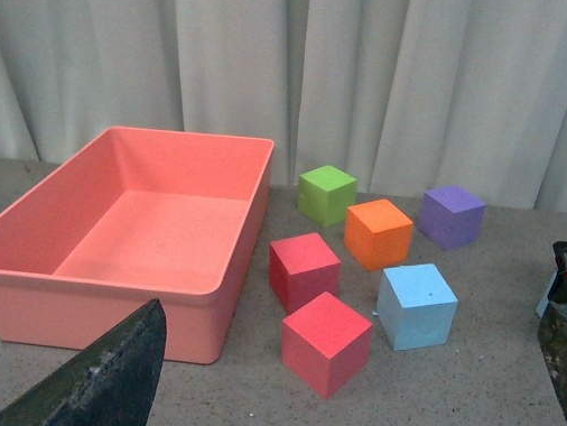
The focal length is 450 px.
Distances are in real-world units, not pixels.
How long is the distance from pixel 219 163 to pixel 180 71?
0.151 meters

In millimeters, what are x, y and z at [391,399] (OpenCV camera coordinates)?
(98, 169, 393)

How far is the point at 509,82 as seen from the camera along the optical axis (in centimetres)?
59.7

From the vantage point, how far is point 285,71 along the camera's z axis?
0.660 metres

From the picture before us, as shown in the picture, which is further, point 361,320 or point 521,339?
point 521,339

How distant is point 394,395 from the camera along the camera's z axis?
39.7cm

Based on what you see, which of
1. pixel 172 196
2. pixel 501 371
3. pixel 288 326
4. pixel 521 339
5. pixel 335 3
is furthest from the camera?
pixel 172 196

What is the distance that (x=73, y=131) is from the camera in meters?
0.767

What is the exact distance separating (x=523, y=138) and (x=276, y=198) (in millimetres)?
376

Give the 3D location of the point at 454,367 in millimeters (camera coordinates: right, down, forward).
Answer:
(169, 152, 426)

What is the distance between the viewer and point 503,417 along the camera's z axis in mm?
378

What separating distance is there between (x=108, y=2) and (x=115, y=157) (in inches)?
8.21

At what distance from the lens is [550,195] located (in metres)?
0.694

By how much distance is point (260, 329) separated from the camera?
464 millimetres

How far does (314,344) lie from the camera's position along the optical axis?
0.374 meters

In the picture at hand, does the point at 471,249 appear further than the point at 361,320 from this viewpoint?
Yes

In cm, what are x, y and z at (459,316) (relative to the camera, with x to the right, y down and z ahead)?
(19.9, 11.7, 48.9)

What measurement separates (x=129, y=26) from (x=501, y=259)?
1.993ft

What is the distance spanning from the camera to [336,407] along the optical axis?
0.385 metres

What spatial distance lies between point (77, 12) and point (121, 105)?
5.44 inches

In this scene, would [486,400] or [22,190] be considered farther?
[22,190]

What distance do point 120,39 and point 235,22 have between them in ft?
0.558

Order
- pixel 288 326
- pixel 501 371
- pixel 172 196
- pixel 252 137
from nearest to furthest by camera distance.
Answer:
pixel 288 326 < pixel 501 371 < pixel 252 137 < pixel 172 196
